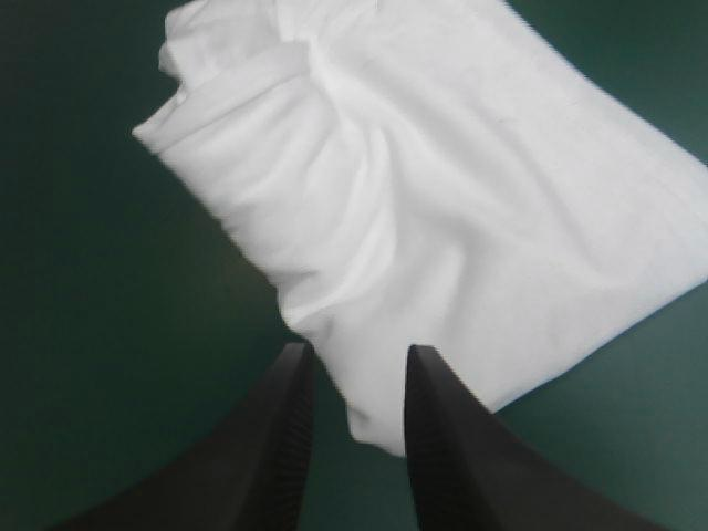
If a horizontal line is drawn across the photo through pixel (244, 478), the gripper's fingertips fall above it.
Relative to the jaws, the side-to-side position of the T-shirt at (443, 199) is 41 millimeters right.
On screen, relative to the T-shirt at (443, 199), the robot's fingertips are lower.
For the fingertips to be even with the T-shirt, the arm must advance 145 millimeters.
